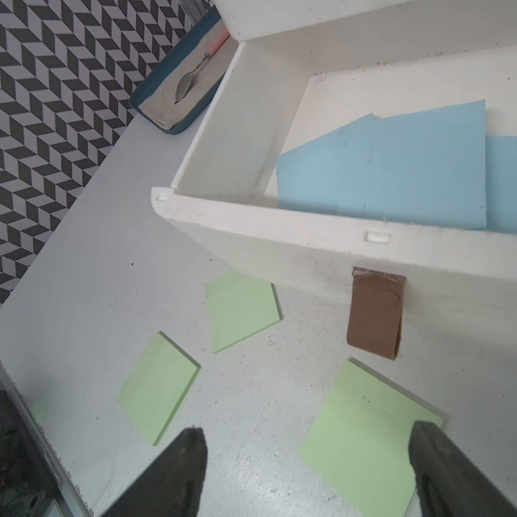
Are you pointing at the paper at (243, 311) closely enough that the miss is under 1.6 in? No
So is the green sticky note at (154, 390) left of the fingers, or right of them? Left
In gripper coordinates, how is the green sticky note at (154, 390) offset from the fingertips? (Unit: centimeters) 13.5 cm left; 14.5 cm down; 14.5 cm forward
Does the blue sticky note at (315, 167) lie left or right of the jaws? Right
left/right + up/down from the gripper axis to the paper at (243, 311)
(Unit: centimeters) 4.5 cm left; 7.5 cm down
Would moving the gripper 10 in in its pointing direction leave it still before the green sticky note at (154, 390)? No
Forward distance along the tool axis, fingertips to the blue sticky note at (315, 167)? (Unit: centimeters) 13.6 cm
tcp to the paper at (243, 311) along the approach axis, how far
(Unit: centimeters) 17.3 cm
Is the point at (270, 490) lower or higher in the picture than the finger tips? Lower
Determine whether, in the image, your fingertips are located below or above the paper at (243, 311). Below
